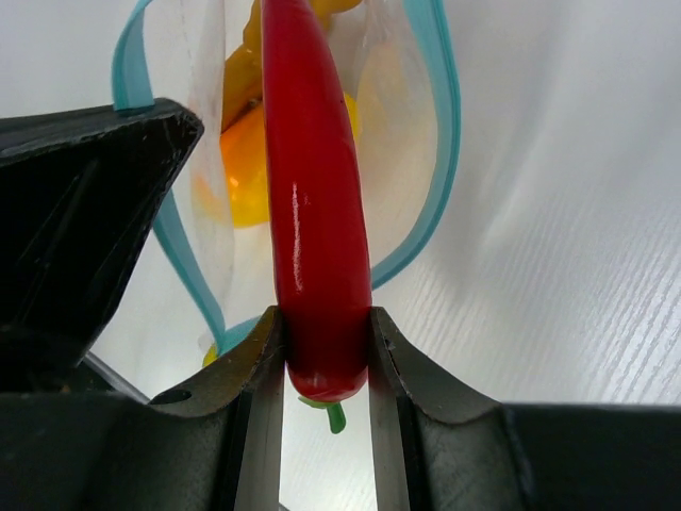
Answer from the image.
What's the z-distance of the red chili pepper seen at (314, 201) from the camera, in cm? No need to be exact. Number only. 12
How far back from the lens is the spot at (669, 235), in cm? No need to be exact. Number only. 19
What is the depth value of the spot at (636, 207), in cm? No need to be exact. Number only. 20
